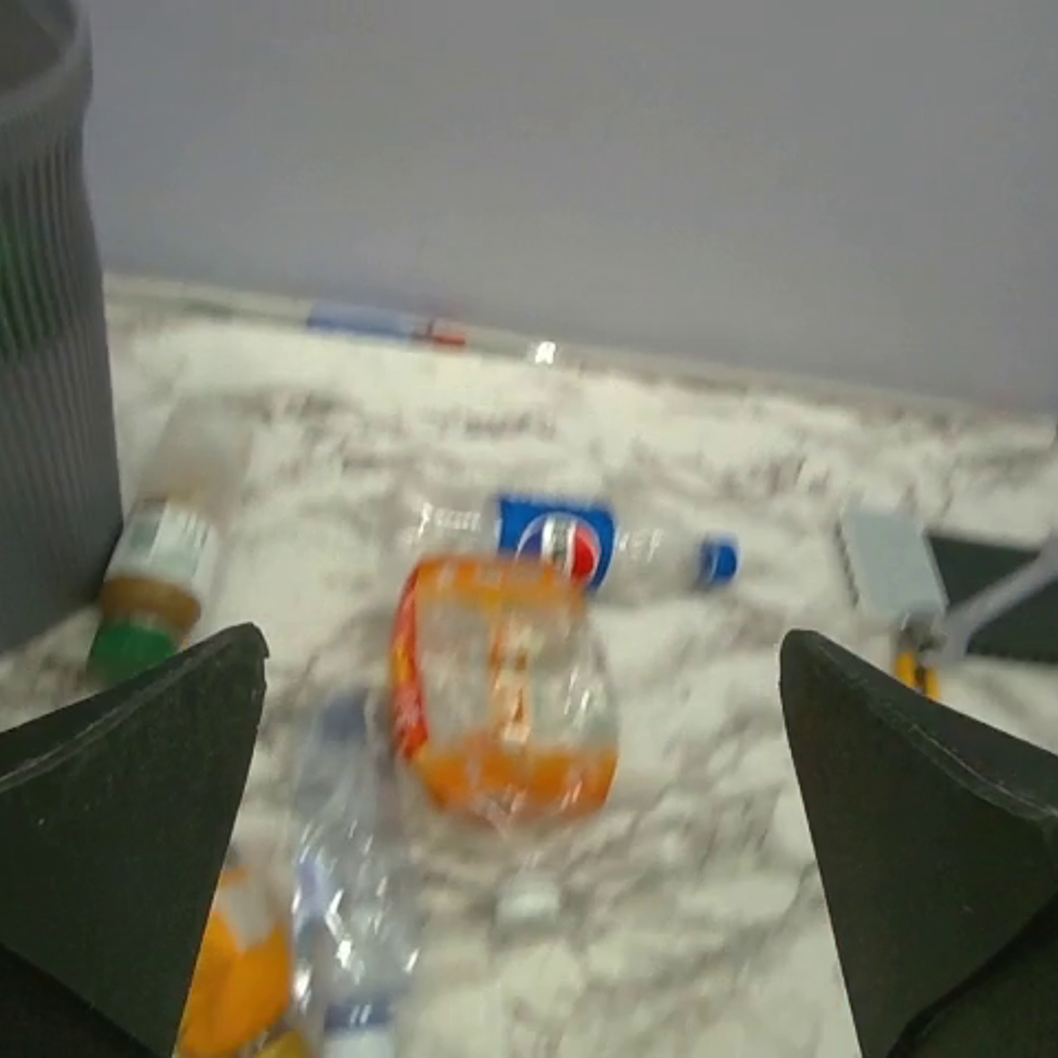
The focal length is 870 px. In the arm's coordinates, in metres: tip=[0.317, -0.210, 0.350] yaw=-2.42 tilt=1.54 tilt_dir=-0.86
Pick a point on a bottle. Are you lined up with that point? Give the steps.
Bottle: pixel (159, 583)
Where the gripper would land, going straight down: (350, 985)
Error right in the image ≈ -0.125 m
Error up in the image ≈ 0.178 m
Image right, in the arm's axes = (cos(yaw), sin(yaw)) = (cos(-2.42), sin(-2.42)) = (-0.751, -0.661)
Image up, in the arm's axes = (-sin(yaw), cos(yaw)) = (0.661, -0.751)
Move = error right × image right + error up × image up = -0.125 × (-0.751, -0.661) + 0.178 × (0.661, -0.751) = (0.212, -0.051) m
Goal = tip + move = (0.317, -0.210) + (0.212, -0.051) = (0.529, -0.261) m
Distance to move = √(0.212² + (-0.051)²) = 0.218 m
Lined up (within 0.02 m)? 0.218 ≥ 0.02, so no
